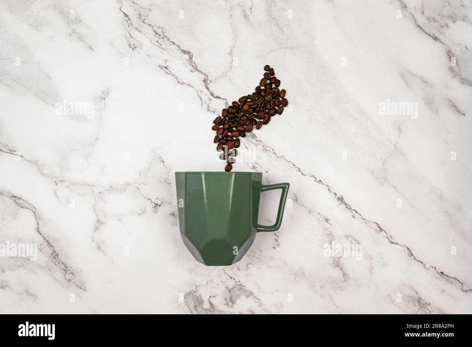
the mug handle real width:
1.2 inches
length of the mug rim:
3.5 inches
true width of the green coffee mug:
4.9 inches
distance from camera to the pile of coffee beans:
23.4 inches
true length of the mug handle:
2.1 inches
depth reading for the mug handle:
22.3 inches
